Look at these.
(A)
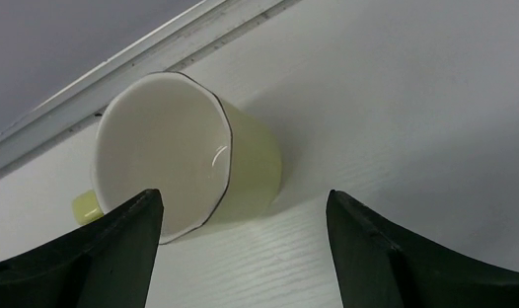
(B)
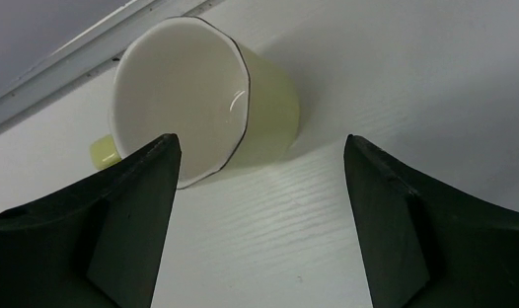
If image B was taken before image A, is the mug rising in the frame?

no

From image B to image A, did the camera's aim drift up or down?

up

